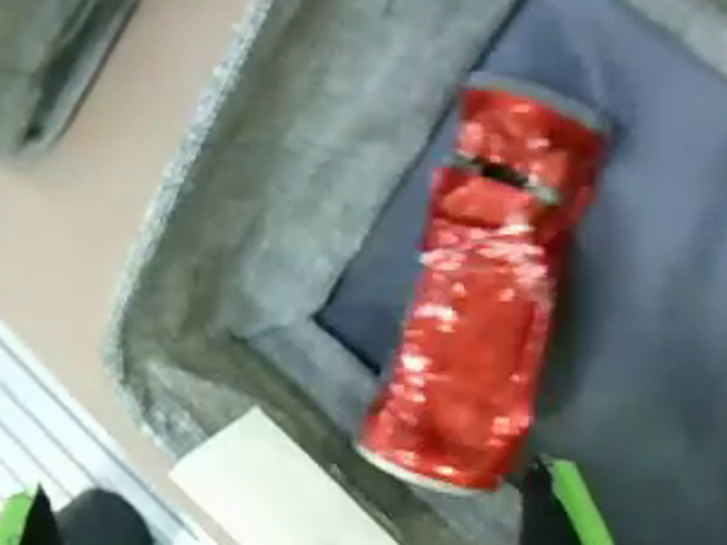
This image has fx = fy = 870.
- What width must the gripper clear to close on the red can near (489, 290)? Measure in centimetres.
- 4.5 centimeters
